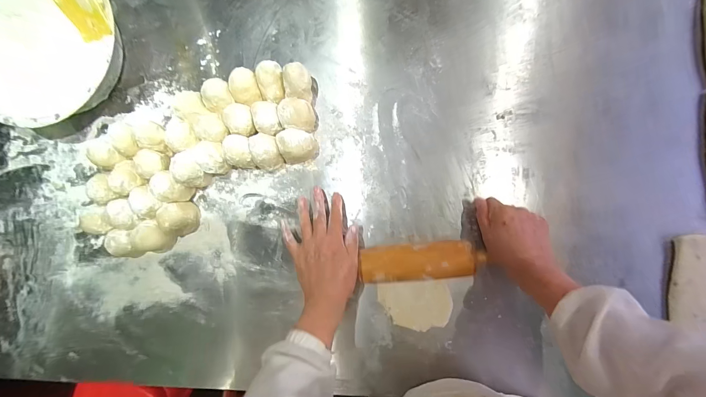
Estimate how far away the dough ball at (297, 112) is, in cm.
49.9
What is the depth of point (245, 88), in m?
0.495
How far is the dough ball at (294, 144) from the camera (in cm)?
50.0
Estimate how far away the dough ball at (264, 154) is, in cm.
50.6
